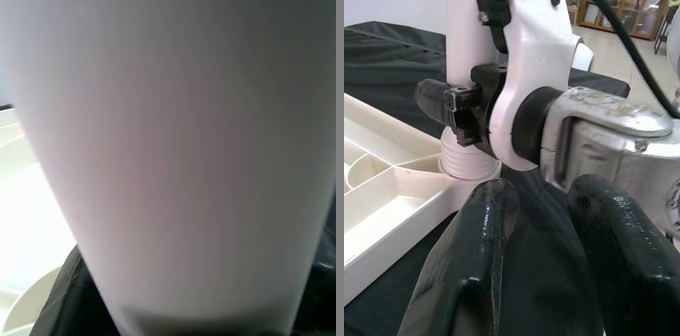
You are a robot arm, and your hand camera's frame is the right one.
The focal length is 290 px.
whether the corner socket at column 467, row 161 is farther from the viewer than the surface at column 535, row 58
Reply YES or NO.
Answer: YES
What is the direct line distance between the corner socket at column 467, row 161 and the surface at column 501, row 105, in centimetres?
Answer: around 7.3 cm
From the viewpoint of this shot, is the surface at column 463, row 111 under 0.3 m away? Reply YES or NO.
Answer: YES
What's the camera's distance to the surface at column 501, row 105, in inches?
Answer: around 6.1 in
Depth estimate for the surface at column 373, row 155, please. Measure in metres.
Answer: around 0.242 m
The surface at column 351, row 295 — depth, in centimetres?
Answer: around 18.0 cm
